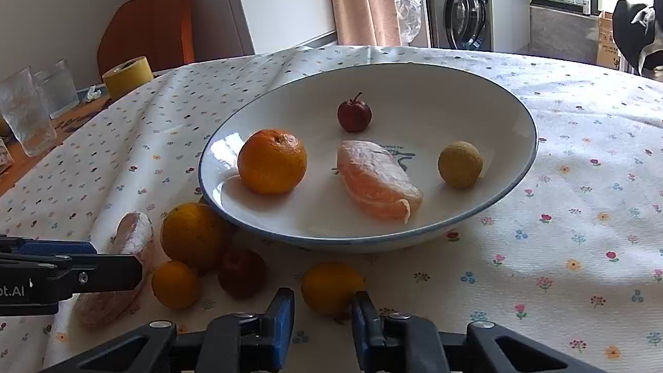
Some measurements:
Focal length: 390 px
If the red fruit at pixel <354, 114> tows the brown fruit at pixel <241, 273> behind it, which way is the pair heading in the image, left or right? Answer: Right
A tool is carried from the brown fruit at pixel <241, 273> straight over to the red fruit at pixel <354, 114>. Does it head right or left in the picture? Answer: Right
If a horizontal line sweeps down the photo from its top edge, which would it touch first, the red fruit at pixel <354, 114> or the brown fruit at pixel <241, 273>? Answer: The red fruit
